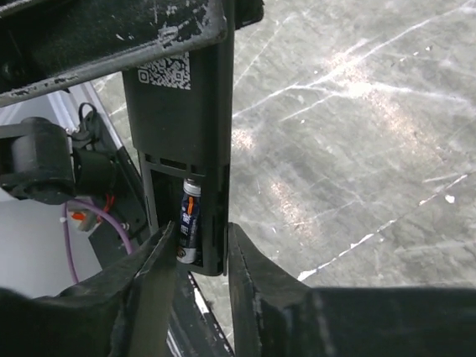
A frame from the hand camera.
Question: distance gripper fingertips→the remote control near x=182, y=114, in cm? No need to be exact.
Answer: around 6 cm

